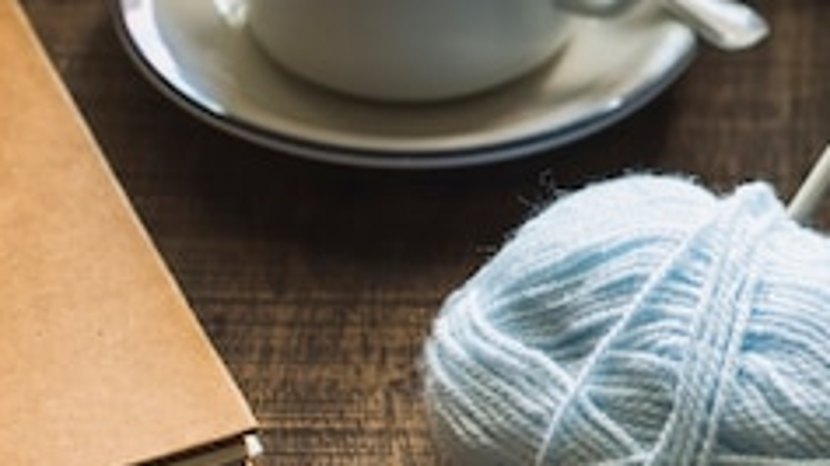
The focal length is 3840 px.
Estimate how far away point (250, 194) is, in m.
0.980
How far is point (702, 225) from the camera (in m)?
0.867
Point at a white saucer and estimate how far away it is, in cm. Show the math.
Location: (348, 131)
Opposite edges: (124, 26), (677, 75)
Size in pixels = √((677 − 124)² + (75 − 26)²) = 555 px
True size ≈ 14.5 cm
Depth = focal length × true size / size in pixels = 3840 × 14.5 / 555 = 100.3 cm
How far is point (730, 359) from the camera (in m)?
0.843
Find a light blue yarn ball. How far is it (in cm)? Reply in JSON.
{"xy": [740, 422], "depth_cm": 83.8}
